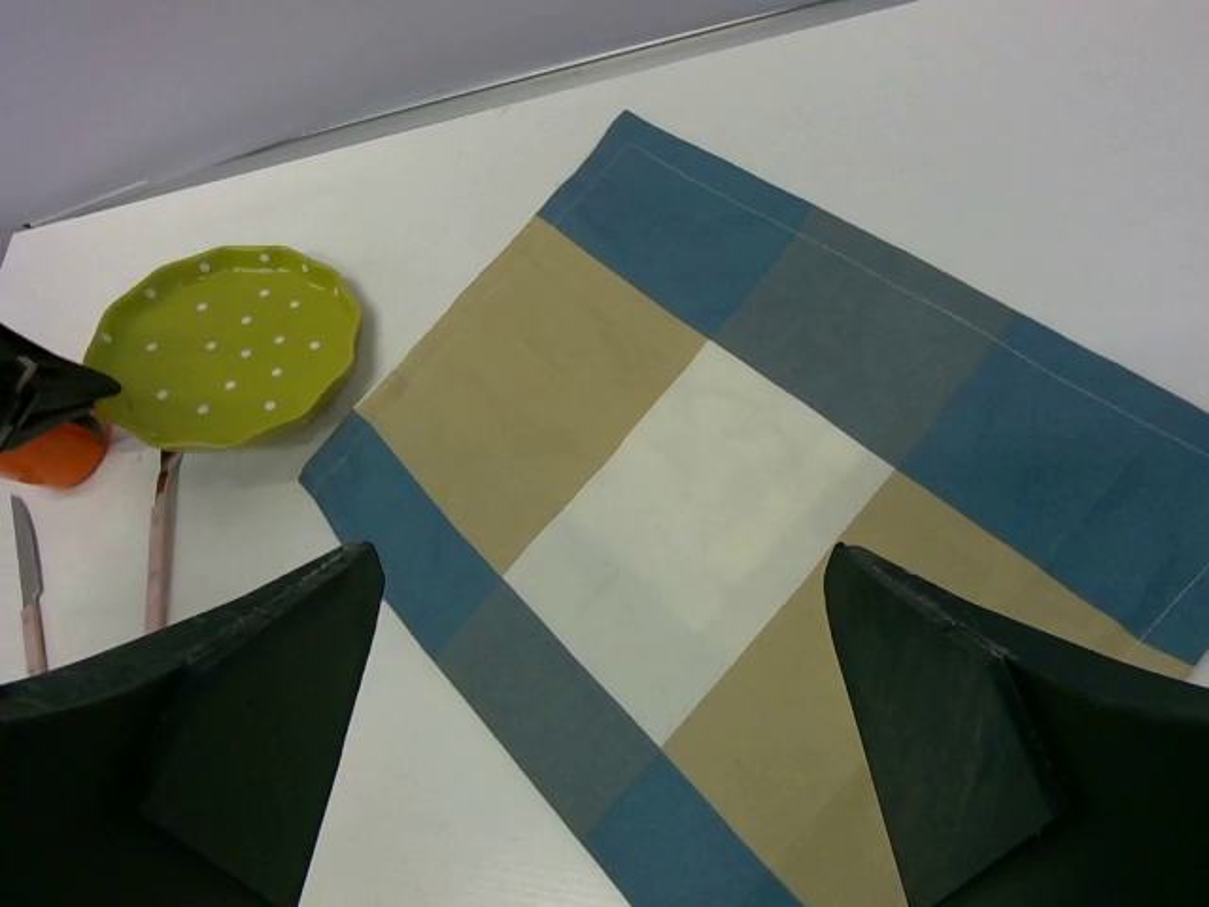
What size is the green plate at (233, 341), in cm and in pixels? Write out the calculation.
Physical span ~ 17.4 cm
Opposite edges: (122, 381), (355, 304)
Span in the image = sqrt((355 - 122)**2 + (381 - 304)**2) = 245 px
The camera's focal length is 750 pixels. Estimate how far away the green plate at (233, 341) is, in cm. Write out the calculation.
Distance = focal length * physical span / span in the image = 750 * 17.4 / 245 = 53.3 cm
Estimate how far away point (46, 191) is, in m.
0.80
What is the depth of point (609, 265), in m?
0.51
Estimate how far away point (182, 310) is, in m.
0.57
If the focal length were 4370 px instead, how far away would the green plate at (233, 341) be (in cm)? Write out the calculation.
Distance = focal length * physical span / span in the image = 4370 * 17.4 / 245 = 310.4 cm
